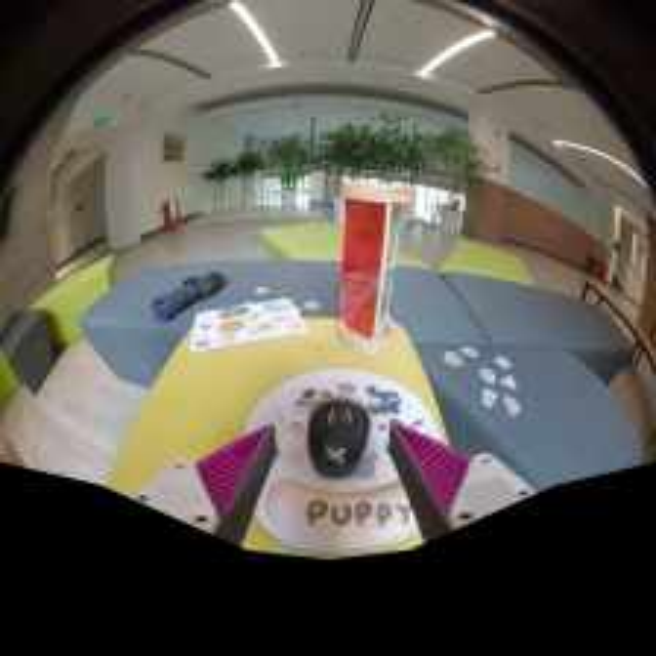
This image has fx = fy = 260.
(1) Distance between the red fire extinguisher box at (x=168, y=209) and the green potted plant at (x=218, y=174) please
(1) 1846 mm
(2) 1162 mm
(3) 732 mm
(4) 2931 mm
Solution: 1
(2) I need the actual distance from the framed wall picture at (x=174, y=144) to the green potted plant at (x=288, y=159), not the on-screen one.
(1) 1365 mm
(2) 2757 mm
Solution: 2
